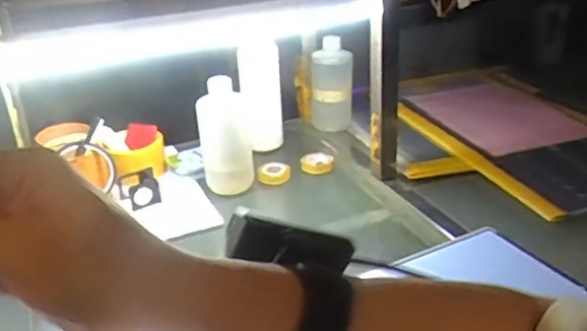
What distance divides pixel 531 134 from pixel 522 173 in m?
0.166

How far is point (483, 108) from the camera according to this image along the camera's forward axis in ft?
4.126

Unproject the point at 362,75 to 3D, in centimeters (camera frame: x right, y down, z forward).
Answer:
(14.7, -19.3, 132.1)

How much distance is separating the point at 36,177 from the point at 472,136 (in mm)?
977

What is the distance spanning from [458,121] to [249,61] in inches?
17.39

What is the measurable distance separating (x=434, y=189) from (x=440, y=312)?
624mm

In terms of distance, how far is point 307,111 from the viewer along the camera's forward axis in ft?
4.030

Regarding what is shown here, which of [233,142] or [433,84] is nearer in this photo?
[233,142]

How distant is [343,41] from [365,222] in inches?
16.96

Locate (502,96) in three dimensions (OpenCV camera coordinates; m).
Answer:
(0.447, -0.147, 1.321)

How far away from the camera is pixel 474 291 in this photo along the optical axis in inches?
13.52

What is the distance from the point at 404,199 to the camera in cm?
93.9

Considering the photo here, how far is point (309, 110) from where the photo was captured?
121.9 centimetres

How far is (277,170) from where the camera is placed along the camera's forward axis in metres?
1.011

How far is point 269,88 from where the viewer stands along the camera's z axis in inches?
41.19

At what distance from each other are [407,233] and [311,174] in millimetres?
230

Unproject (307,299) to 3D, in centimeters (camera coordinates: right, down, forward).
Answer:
(0.7, 6.4, 29.7)

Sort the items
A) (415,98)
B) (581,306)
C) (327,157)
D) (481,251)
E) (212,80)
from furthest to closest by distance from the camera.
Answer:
(415,98) → (327,157) → (212,80) → (481,251) → (581,306)

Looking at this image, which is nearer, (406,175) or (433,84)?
(406,175)

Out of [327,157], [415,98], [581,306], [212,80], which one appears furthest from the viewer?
[415,98]

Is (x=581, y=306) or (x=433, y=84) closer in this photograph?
(x=581, y=306)

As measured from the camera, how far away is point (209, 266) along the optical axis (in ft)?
0.914

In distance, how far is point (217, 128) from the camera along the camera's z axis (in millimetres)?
948
